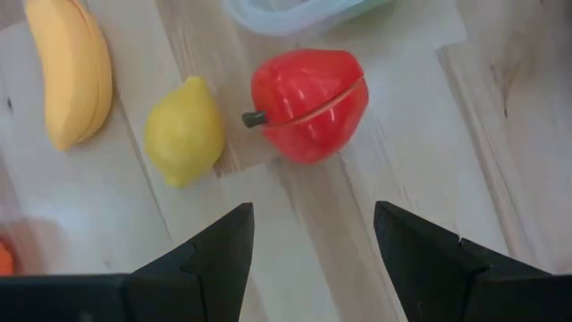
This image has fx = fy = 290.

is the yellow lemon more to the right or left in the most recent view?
Left
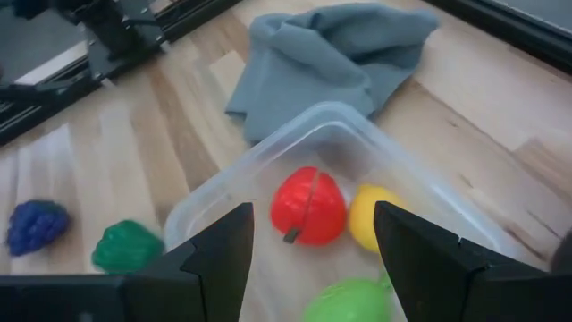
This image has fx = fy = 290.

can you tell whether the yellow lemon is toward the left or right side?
Right
